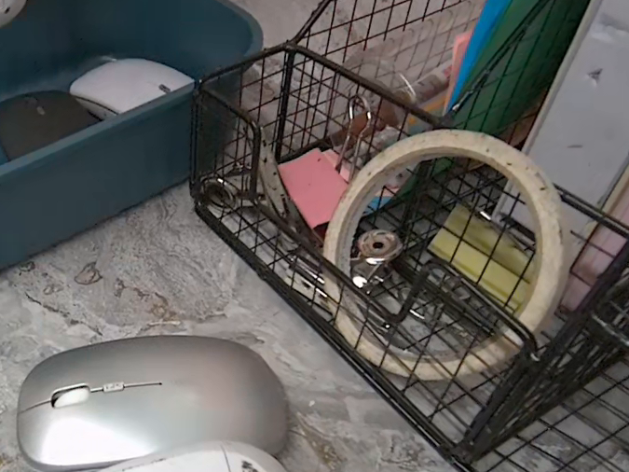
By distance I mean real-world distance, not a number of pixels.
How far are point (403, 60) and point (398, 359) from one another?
0.251 metres

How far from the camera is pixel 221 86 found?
1.092 ft

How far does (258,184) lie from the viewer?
34.0 cm

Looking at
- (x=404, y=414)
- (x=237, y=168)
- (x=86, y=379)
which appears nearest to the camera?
(x=86, y=379)

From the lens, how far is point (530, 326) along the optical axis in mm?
259

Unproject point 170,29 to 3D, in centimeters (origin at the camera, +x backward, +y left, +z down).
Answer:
(-44.5, 10.1, -13.2)

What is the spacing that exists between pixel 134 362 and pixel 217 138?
136 mm

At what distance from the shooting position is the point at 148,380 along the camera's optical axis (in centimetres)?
24.4

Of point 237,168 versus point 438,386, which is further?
point 237,168

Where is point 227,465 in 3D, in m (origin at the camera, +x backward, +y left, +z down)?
(-0.214, 0.030, 0.074)

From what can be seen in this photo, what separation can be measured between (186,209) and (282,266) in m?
0.068

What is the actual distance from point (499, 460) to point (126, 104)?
27.4 cm

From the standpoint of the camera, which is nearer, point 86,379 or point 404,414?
point 86,379

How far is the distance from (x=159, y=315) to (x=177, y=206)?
8.2cm

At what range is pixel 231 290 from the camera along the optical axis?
1.063ft

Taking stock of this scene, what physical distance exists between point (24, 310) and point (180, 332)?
0.080 m

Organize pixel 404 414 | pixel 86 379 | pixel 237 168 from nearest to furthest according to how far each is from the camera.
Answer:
pixel 86 379 → pixel 404 414 → pixel 237 168

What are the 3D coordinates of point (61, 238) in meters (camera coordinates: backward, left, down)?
(-0.318, 0.134, -0.001)

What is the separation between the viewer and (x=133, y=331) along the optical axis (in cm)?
29.3

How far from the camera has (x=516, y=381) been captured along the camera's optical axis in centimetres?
23.8

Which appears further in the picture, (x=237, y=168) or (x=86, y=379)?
(x=237, y=168)

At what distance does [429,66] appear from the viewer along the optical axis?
482 millimetres

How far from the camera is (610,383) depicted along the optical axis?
31.8 centimetres
